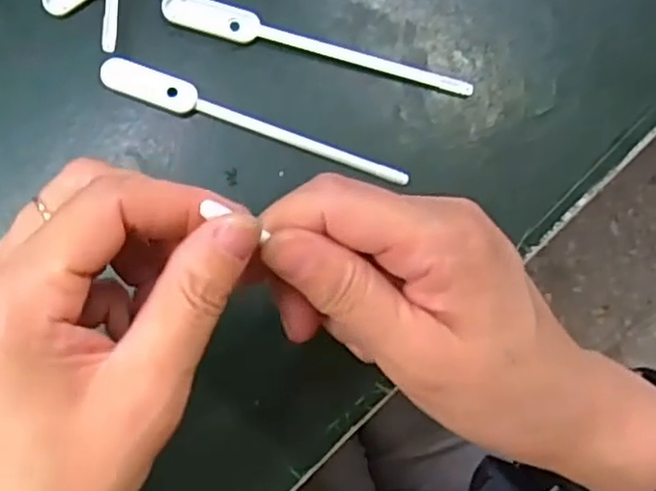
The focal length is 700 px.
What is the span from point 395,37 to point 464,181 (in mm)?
74

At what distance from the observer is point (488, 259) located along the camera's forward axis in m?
0.221

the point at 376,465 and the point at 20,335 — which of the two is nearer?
the point at 20,335

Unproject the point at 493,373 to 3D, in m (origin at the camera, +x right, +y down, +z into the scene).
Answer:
(0.049, 0.038, 0.220)

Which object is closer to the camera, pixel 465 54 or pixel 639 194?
pixel 465 54

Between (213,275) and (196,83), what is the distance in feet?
0.465

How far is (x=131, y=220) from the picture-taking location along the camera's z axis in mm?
193

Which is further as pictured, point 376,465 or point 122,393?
point 376,465

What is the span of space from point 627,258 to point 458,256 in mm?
959

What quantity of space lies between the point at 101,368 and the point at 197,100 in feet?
0.509

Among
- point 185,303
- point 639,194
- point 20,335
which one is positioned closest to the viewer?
point 20,335

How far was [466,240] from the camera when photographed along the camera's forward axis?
0.218 m

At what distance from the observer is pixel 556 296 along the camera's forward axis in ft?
3.580

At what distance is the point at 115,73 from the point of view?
301 mm

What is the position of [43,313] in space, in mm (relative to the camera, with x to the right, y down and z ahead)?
(-74, 18, 175)

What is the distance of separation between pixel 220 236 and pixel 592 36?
0.234 m

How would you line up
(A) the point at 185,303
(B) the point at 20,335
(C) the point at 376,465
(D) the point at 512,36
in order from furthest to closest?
(C) the point at 376,465, (D) the point at 512,36, (A) the point at 185,303, (B) the point at 20,335

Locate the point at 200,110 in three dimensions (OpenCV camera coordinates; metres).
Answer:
(-0.058, -0.061, 0.308)

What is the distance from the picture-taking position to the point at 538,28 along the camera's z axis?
339 mm

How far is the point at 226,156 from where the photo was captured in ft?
1.020

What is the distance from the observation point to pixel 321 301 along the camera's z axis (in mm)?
225

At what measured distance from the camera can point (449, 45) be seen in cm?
32.9

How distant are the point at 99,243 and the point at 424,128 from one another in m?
0.181
